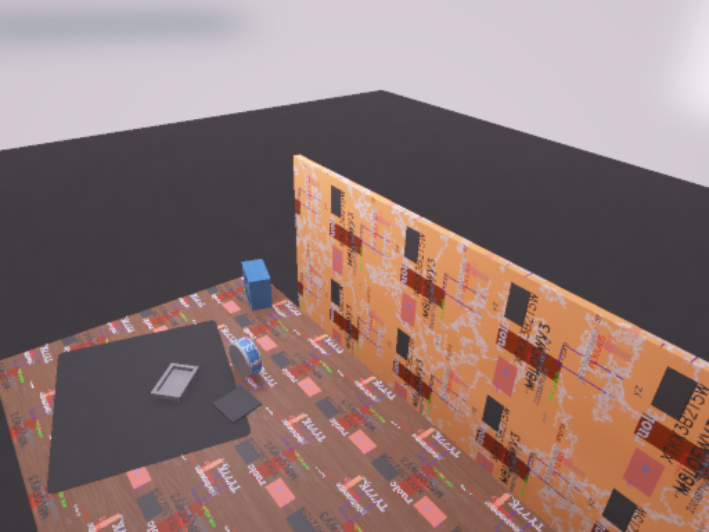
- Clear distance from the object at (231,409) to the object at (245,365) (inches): 0.9
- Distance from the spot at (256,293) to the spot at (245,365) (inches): 10.5
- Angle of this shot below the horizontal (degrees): 31
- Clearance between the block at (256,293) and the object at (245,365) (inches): 7.4
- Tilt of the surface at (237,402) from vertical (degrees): 90
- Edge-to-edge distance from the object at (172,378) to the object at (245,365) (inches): 2.8
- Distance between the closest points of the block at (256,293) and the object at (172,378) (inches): 9.6
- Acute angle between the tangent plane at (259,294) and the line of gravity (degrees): 0
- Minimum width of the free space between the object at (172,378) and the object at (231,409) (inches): 2.7
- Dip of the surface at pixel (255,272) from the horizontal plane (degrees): 1
